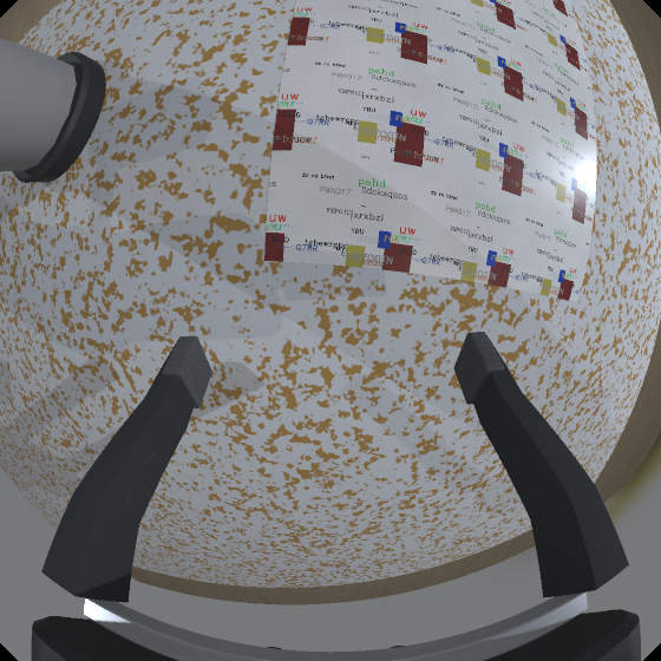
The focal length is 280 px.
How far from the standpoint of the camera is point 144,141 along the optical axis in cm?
10.3

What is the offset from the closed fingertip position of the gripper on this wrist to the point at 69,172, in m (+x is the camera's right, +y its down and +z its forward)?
(-0.163, -0.106, 0.003)

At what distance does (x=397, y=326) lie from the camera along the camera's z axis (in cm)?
14.9

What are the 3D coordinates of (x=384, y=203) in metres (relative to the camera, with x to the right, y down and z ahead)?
(0.026, -0.061, 0.124)

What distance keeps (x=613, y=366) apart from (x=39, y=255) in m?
0.488

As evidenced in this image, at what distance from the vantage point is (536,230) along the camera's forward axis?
12.9 cm

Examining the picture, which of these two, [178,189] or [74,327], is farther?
[74,327]

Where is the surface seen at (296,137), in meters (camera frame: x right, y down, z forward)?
(-0.016, -0.090, 0.111)

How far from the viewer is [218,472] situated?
18.8cm

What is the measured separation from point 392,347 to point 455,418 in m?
0.076

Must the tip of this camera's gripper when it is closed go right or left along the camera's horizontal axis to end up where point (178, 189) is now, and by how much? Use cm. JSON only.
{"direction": "left", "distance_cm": 7.7}

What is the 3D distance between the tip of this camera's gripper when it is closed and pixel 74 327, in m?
0.182

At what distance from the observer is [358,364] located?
0.156m

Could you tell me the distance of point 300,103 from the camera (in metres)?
0.104

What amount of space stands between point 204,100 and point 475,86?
0.466 feet

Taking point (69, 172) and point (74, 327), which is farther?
point (74, 327)

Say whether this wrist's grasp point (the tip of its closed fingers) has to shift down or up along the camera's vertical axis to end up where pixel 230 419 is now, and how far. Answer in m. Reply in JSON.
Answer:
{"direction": "down", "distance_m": 0.049}

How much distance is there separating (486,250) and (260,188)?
122 mm

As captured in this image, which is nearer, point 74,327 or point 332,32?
point 332,32

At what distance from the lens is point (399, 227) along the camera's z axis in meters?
0.129

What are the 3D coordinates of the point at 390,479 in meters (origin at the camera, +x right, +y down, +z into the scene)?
(0.047, 0.117, 0.197)

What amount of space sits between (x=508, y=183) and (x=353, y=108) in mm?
91

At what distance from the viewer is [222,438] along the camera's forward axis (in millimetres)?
174

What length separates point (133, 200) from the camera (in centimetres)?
11.5

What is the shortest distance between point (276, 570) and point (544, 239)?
441 mm
